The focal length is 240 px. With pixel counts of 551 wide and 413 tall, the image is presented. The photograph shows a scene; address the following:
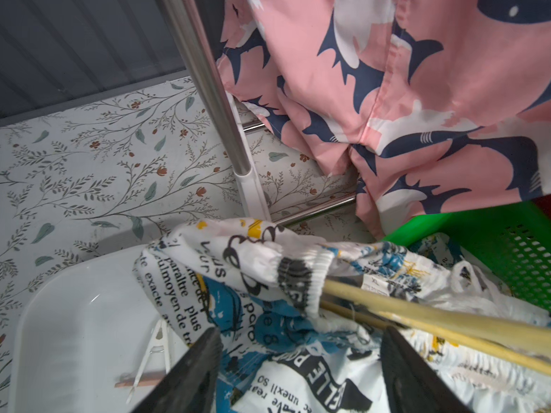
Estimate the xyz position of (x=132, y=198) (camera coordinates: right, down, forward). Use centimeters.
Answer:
(-21.2, -1.2, 38.2)

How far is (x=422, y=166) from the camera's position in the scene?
0.245m

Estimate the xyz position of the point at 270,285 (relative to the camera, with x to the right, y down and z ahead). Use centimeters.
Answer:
(-0.2, 3.5, 11.6)

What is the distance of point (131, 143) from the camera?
420 mm

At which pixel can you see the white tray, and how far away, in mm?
(70, 323), 309 mm

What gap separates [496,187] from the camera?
0.601 feet

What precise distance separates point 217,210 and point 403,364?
0.321m

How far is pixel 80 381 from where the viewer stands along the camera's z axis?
0.294 meters

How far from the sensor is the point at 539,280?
0.817 ft

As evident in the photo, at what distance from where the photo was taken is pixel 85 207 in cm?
38.2

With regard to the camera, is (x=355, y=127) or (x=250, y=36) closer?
(x=355, y=127)

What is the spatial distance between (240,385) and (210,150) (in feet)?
1.094

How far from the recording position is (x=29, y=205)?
0.389 m

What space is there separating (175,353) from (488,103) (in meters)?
0.385

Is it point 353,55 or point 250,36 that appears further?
point 250,36

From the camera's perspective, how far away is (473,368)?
4.73 inches

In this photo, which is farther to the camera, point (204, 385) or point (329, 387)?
point (329, 387)

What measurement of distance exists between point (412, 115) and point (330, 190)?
165 mm

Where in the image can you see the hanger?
(475, 334)
